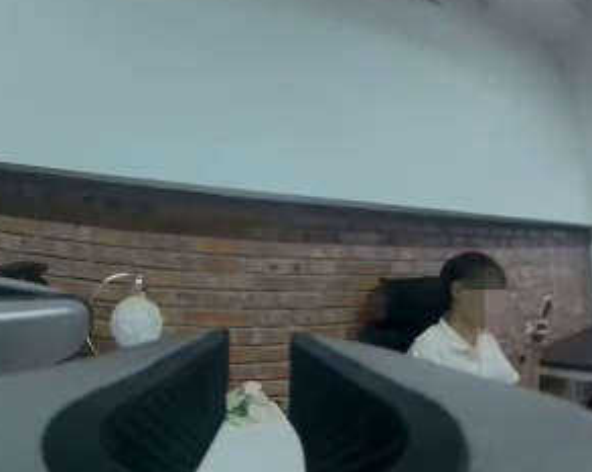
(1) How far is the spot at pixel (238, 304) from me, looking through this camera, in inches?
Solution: 39.6 inches.
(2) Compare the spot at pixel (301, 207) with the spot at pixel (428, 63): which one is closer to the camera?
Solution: The spot at pixel (301, 207).
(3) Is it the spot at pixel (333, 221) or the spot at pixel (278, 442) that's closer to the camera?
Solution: The spot at pixel (278, 442).
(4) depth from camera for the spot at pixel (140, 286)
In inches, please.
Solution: 29.6 inches.
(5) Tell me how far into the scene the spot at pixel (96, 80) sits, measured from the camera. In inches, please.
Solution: 30.5 inches.
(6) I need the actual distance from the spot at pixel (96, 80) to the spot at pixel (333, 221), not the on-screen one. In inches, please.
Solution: 38.8 inches.
